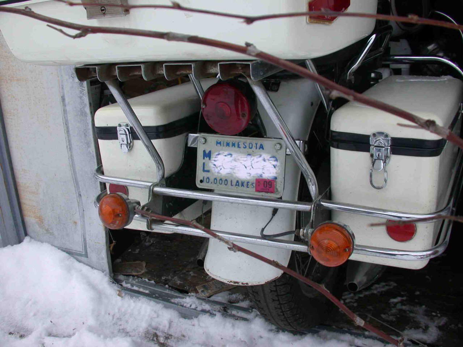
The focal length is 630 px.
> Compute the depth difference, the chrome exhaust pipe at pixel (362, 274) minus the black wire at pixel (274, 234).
0.22 metres.
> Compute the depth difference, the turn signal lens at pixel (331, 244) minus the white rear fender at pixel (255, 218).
-0.21 metres.
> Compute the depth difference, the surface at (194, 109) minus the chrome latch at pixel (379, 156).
0.30 metres.
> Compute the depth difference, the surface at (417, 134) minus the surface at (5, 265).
-0.78 metres.
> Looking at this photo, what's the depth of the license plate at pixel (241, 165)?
1.29 metres.
